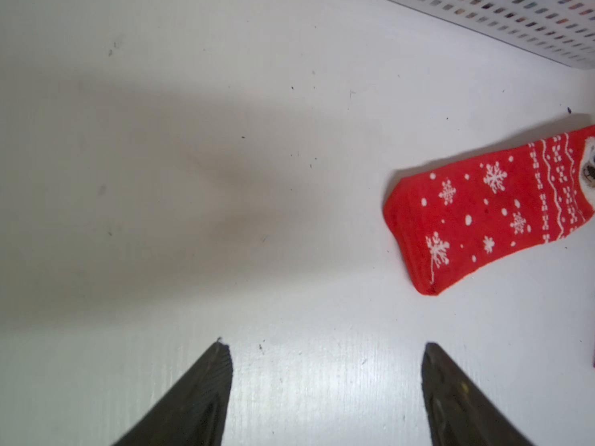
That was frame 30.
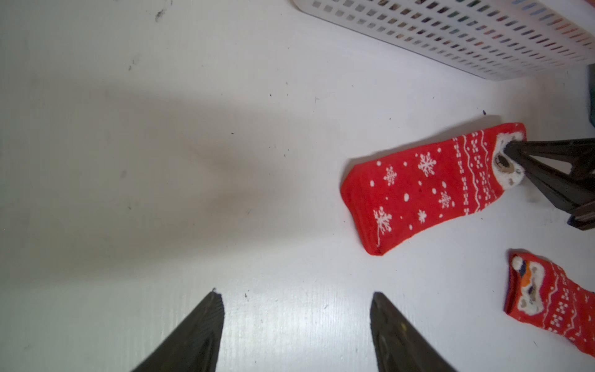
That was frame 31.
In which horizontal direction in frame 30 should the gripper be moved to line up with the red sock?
right
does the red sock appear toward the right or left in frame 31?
right
